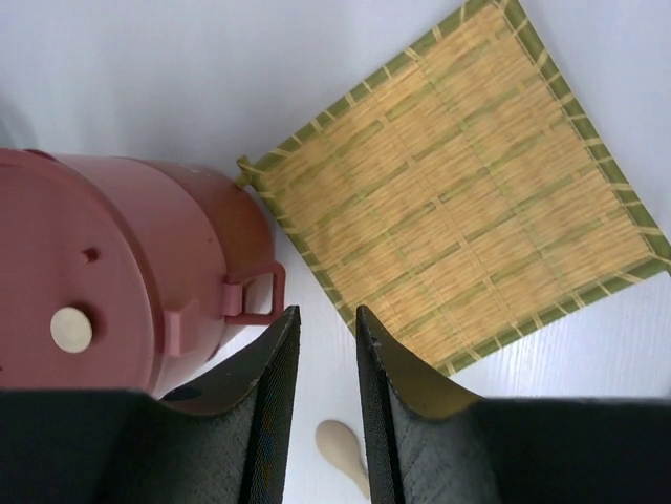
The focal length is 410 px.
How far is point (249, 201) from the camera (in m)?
0.30
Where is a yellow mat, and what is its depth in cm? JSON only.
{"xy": [460, 200], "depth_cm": 29.1}
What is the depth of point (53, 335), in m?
0.19
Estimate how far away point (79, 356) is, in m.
0.19
